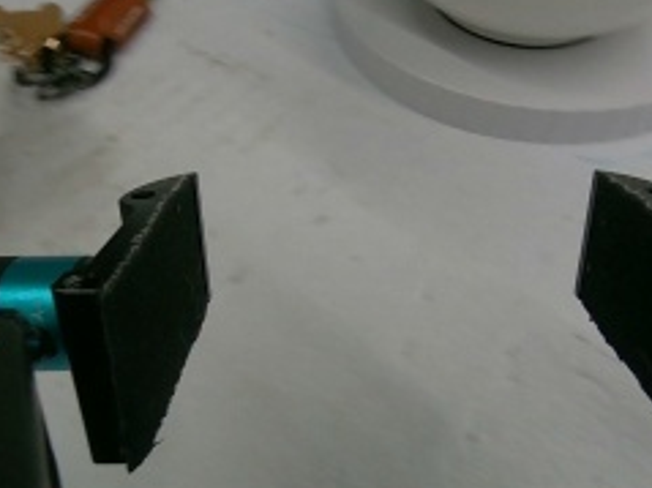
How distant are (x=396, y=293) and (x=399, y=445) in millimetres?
44

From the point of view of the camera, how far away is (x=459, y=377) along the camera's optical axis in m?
0.154

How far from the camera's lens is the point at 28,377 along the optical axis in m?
0.066

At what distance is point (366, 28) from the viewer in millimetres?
230

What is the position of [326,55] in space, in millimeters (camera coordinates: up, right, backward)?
(76, 0, -240)

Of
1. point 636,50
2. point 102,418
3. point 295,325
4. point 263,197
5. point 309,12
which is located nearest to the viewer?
point 102,418

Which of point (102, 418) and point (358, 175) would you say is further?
point (358, 175)

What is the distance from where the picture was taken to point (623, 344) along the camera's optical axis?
9.7 cm

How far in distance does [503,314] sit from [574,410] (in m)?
0.031

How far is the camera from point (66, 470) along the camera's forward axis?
14.4 centimetres

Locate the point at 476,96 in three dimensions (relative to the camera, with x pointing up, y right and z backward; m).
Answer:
(0.051, 0.052, -0.204)

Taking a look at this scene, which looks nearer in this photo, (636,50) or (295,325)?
(295,325)

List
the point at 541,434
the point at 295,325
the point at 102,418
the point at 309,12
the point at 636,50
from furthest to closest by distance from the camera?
the point at 309,12 → the point at 636,50 → the point at 295,325 → the point at 541,434 → the point at 102,418

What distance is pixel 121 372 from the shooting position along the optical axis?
0.078 metres

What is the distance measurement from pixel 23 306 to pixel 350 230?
0.115m

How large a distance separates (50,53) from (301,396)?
0.172 meters

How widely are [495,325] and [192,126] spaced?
12.8 cm

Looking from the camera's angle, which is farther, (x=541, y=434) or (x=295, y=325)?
(x=295, y=325)

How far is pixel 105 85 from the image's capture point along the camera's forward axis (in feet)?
0.769

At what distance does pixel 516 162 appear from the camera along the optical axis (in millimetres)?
200

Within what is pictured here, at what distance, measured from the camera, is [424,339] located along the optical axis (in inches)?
6.35

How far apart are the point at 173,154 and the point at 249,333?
7.9cm

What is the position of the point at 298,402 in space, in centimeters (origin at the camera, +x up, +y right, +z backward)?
(-4.1, -0.7, -15.2)
